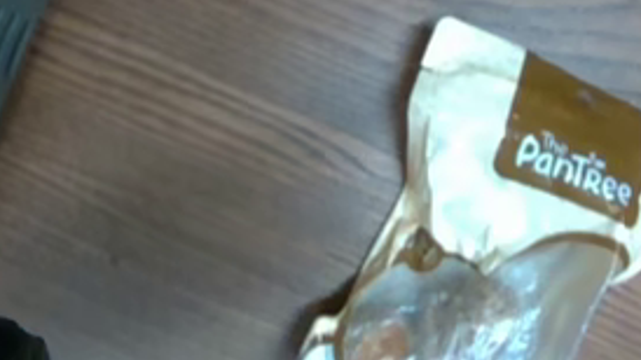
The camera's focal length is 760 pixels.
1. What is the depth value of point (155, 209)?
0.373 metres
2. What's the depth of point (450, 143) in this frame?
0.334 metres
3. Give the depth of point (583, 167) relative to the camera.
0.323 metres
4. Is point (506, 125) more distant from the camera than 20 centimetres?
yes
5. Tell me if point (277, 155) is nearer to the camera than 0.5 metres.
yes
